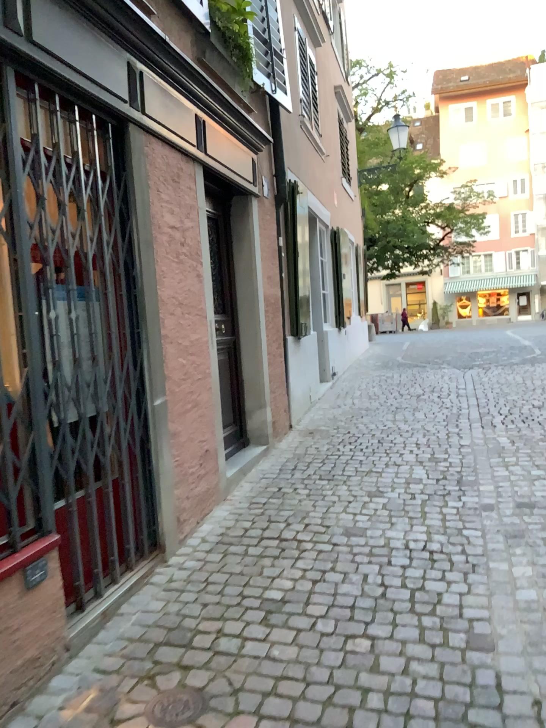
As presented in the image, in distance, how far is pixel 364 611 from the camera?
2.42 m

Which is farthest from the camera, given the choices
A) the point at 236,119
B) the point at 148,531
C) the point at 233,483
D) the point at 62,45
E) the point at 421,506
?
the point at 236,119

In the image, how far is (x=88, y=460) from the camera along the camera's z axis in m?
2.51

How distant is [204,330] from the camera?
376 centimetres

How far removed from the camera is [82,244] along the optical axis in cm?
259

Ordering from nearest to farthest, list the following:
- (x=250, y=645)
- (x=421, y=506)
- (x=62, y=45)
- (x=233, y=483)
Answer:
(x=250, y=645)
(x=62, y=45)
(x=421, y=506)
(x=233, y=483)

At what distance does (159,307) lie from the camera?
3084 millimetres

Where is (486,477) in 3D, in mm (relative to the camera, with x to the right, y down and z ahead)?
(1367, 776, 3875)

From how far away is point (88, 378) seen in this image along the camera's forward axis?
2.59 metres

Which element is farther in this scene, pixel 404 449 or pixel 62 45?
pixel 404 449

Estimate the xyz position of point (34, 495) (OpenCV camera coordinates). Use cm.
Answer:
(-85, 50, 219)

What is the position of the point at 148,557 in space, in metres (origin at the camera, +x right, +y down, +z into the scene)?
(-0.59, 0.97, 2.91)

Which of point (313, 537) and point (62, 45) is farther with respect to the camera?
point (313, 537)

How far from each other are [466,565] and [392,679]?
0.89 meters

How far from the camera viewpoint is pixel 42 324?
7.54ft

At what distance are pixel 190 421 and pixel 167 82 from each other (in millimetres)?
1830

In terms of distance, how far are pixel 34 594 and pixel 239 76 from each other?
3.83 metres

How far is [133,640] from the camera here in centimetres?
231

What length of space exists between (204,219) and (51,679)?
282cm

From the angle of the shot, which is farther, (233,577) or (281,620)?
(233,577)

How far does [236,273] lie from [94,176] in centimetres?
217

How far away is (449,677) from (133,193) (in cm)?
244

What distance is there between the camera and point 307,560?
9.53 feet
